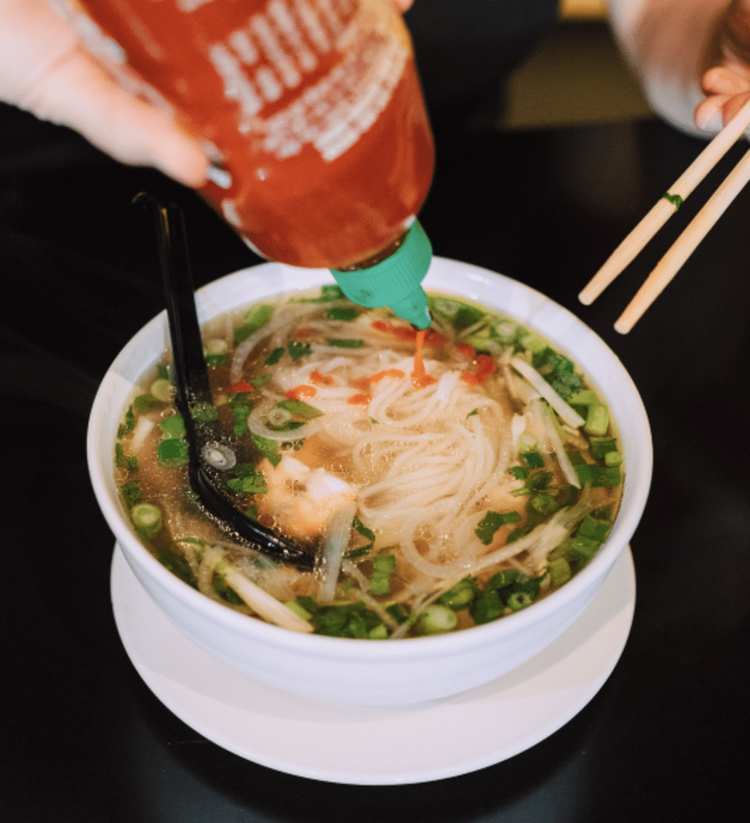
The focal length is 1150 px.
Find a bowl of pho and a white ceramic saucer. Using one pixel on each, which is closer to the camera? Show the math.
Bowl of pho: pixel (376, 481), depth ≈ 44.0 cm
White ceramic saucer: pixel (375, 730), depth ≈ 39.9 cm
Comparison: 39.9 < 44.0
Closer: white ceramic saucer
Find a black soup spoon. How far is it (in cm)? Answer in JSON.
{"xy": [202, 396], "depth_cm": 46.6}
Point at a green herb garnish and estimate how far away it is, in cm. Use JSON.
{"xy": [494, 524], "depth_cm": 42.6}
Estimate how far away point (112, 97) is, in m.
0.341
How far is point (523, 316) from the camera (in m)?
0.503
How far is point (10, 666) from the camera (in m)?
0.432
